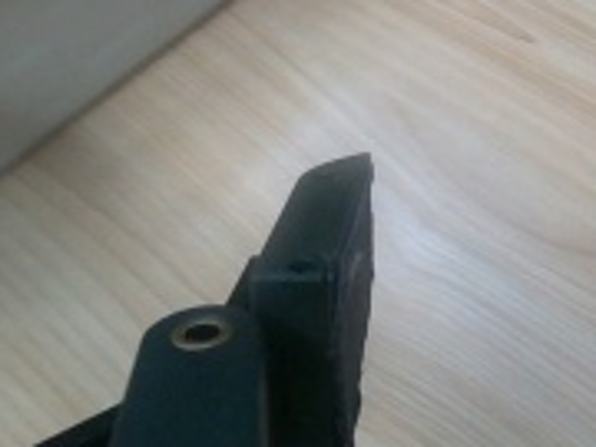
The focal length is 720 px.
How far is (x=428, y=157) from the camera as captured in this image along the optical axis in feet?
0.83

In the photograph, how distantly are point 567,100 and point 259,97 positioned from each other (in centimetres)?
11.6

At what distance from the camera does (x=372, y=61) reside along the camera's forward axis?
278mm

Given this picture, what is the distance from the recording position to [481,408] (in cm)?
20.8

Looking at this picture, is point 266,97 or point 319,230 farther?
point 266,97

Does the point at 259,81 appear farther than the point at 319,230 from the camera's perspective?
Yes

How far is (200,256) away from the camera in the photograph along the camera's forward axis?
250mm

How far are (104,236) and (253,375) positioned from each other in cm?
20.3

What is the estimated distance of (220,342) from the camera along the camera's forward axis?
73 millimetres

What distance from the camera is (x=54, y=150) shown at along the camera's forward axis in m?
0.28

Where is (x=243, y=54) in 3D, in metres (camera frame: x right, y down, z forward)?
(-0.021, -0.067, 0.290)

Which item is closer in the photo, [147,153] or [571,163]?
[571,163]

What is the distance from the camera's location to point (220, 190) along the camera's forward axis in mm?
261

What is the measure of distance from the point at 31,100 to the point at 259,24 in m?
0.09

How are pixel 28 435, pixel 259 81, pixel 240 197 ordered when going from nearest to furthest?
pixel 28 435 < pixel 240 197 < pixel 259 81

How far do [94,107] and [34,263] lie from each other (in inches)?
2.56

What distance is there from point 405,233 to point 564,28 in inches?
4.40

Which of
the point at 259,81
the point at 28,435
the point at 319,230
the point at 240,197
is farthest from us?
the point at 259,81

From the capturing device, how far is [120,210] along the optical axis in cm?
26.4

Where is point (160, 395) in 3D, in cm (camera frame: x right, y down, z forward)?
(-1.1, 1.5, 6.6)

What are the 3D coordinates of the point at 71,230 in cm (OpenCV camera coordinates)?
(-7.6, 0.2, 26.3)

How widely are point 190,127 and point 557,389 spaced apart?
0.16 m

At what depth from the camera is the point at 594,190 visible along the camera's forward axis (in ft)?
0.77
